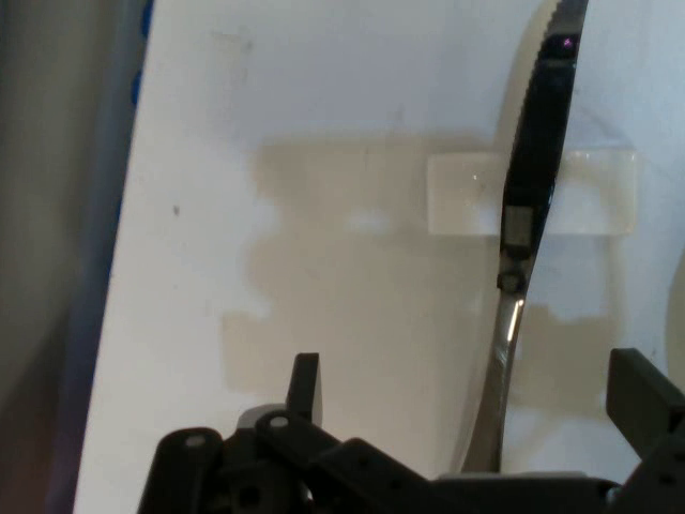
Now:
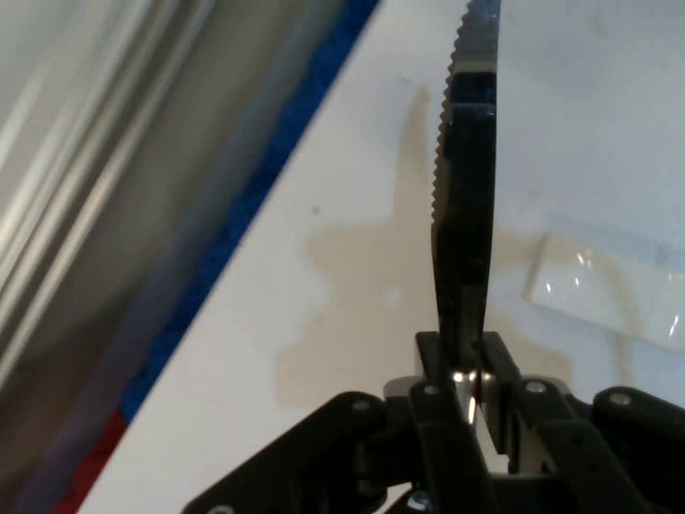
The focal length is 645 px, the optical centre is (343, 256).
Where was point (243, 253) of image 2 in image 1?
[118, 282]
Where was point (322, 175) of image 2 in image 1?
[167, 168]
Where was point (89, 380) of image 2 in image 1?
[56, 426]
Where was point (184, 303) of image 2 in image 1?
hidden
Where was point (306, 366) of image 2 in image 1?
[232, 378]
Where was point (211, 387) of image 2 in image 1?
[143, 432]
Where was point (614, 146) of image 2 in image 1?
[467, 28]
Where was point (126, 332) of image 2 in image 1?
[73, 367]
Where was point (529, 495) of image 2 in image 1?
on the gripper
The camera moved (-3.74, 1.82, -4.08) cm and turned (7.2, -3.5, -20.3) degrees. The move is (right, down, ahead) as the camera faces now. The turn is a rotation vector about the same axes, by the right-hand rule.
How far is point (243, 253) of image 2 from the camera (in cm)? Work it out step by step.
Same point in image 1: (118, 282)
Lens distortion: small
Corrected for the turn = (118, 282) rotated by (-7.2, 3.5, 20.3) degrees = (150, 289)
Disparity in x = 150 - 243 = -93 px
Pixels from centre = 150 - 343 = -193 px
Depth = (focal length × move right - pixels from centre × move ahead) / disparity = (645 × (-3.74) - (-193) × (-4.08)) / (-93) = (-2412.3 - 787.44) / (-93) = -3199.74 / (-93) = 34.4 cm
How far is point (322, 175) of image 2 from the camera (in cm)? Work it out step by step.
Same point in image 1: (167, 168)
Lens distortion: small
Corrected for the turn = (167, 168) rotated by (-7.2, 3.5, 20.3) degrees = (236, 201)
Disparity in x = 236 - 322 = -86 px
Pixels from centre = 236 - 343 = -107 px
Depth = (focal length × move right - pixels from centre × move ahead) / disparity = (645 × (-3.74) - (-107) × (-4.08)) / (-86) = (-2412.3 - 436.56) / (-86) = -2848.86 / (-86) = 33.1 cm
